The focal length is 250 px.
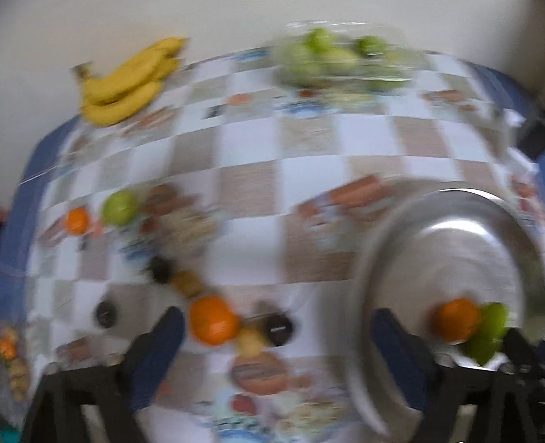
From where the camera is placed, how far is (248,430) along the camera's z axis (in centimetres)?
15.4

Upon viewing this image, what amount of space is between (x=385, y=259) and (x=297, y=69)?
0.240m

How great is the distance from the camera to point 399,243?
0.188 metres

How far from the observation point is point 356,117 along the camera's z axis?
0.257 meters

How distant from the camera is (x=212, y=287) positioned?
21.1 cm

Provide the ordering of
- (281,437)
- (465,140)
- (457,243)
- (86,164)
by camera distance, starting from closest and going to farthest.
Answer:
(281,437)
(457,243)
(465,140)
(86,164)

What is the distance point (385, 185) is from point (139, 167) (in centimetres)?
29.4

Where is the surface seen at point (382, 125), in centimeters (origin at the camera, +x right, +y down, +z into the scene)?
(12.6, -11.3, 24.9)

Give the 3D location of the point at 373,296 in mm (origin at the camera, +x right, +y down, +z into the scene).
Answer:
(82, 59, 180)

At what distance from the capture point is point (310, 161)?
242mm

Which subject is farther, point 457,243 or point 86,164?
point 86,164

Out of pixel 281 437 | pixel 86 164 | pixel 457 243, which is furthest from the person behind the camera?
pixel 86 164

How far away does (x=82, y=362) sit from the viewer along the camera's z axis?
0.196m

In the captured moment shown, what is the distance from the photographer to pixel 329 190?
22.7 centimetres

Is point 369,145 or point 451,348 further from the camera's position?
point 369,145

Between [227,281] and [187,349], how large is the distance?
7.6 cm

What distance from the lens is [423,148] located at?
0.230 m

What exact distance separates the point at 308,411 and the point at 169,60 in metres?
0.517

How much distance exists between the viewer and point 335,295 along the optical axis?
19.1 centimetres

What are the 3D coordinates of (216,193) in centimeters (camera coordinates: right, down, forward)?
(-5.7, -2.9, 24.6)

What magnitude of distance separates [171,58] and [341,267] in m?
0.435

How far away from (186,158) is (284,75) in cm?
18.1

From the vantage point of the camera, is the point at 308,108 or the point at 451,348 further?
the point at 308,108
